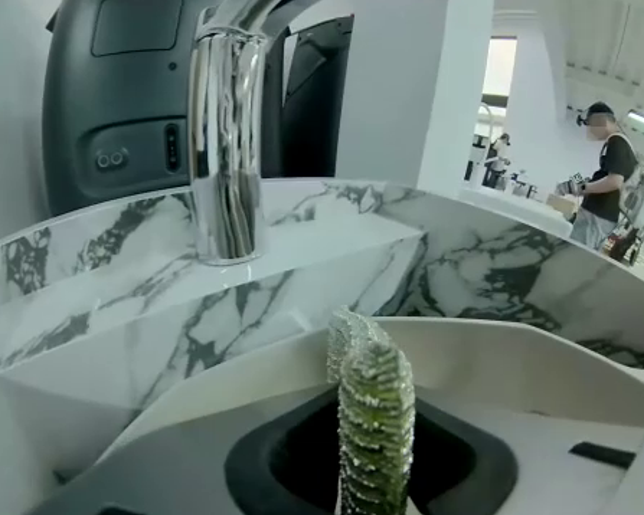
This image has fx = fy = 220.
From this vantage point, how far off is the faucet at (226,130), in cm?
~11.4 centimeters.

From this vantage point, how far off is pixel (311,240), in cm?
~18.3 centimeters.

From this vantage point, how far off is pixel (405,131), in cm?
~35.4 centimeters.

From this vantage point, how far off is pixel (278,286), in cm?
~13.8 centimeters.

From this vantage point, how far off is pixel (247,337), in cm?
~13.5 centimeters.

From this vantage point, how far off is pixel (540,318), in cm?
~14.1 centimeters.

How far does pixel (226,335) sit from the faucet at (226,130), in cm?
~11.8 centimeters.

